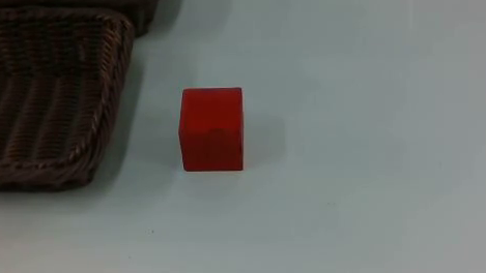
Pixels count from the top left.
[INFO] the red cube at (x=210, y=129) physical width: 0.049 m
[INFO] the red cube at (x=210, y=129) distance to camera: 0.482 m
